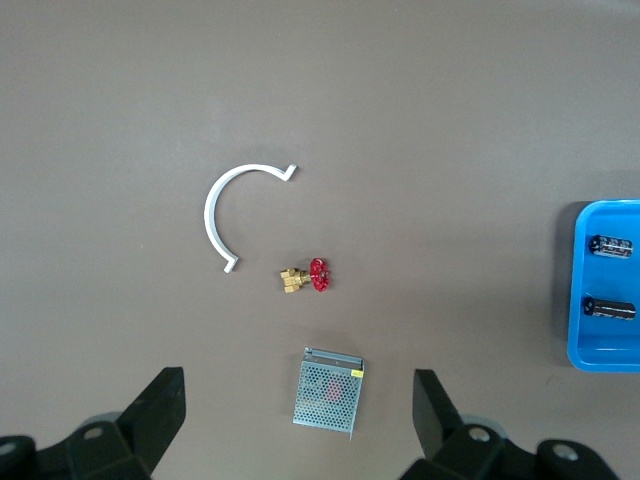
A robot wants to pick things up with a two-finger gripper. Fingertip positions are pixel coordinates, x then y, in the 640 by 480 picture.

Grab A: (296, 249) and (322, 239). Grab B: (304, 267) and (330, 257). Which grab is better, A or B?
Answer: B

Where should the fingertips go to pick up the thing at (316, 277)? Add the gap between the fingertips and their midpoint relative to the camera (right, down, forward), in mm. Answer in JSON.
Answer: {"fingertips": [[306, 275], [333, 269]], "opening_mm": 44, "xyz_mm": [-5, 45, 611]}

